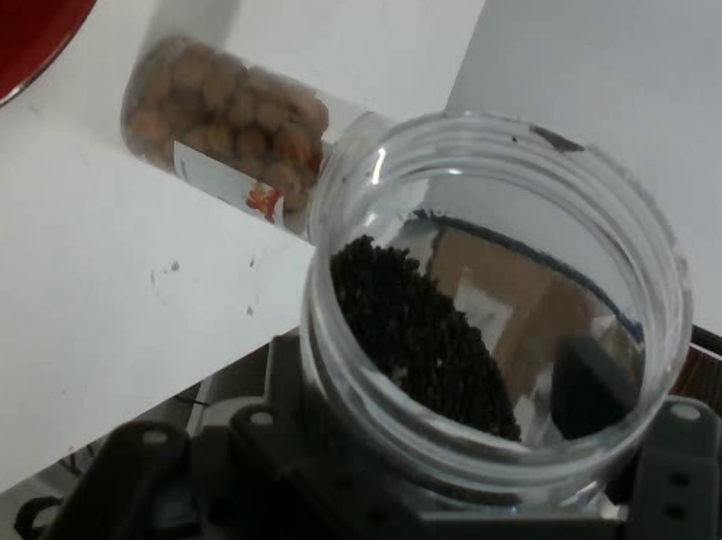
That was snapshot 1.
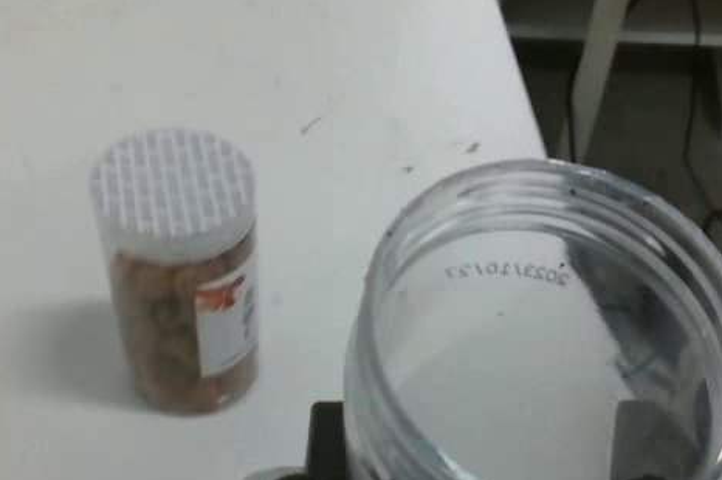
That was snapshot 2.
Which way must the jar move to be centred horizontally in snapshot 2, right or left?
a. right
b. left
a
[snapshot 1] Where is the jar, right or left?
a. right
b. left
b
